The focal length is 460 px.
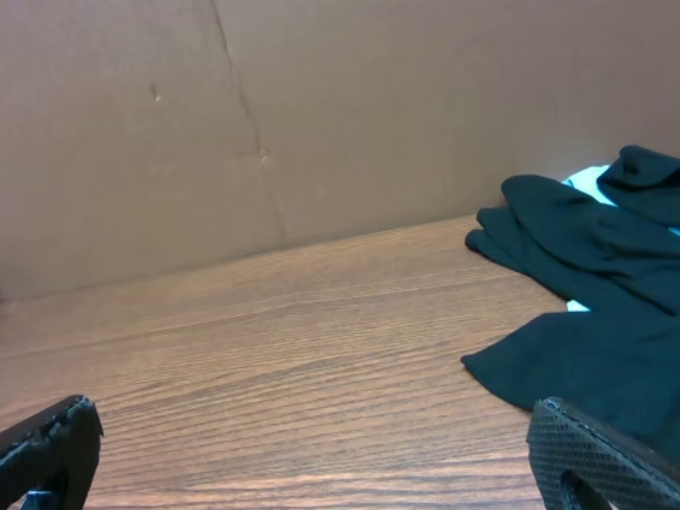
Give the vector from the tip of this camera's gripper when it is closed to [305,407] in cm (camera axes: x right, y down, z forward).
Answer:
(-2.2, 8.7, 27.0)

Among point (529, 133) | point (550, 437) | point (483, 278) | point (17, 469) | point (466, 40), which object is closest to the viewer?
point (17, 469)

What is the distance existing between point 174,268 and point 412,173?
0.367 metres

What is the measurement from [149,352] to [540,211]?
45.4 cm

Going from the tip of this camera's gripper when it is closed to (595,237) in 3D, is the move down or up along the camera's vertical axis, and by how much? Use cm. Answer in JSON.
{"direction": "up", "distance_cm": 5.1}

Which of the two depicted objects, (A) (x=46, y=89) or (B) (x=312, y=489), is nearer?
(B) (x=312, y=489)

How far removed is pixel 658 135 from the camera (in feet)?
1.928

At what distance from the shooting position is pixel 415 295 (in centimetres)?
47.7

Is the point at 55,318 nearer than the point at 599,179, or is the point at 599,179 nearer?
the point at 599,179

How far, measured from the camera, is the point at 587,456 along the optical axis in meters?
0.079

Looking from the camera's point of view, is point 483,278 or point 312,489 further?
point 483,278

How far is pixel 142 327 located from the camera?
534 mm

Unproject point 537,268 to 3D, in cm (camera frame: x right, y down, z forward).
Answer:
(19.2, 1.3, 45.9)

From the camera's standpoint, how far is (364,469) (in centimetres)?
30.2

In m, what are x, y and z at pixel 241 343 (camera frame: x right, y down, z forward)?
(-0.100, 0.090, 0.461)

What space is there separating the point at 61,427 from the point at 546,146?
621 millimetres

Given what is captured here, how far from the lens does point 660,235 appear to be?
1.398 feet

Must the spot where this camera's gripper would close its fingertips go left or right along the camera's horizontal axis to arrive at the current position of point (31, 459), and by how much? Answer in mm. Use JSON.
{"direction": "left", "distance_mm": 43}

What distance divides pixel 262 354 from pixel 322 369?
2.73 inches

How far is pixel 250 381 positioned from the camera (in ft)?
1.331

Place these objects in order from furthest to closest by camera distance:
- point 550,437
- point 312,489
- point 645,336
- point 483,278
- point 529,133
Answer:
point 529,133, point 483,278, point 645,336, point 312,489, point 550,437

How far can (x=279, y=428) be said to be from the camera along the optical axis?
0.350m

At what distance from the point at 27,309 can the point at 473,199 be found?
66.4 centimetres

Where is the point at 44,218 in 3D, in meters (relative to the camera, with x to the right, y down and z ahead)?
(-0.418, -0.051, 0.623)

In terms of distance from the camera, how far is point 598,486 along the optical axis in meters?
0.077

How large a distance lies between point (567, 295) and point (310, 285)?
26.7 centimetres

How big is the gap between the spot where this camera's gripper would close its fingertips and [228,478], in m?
0.263
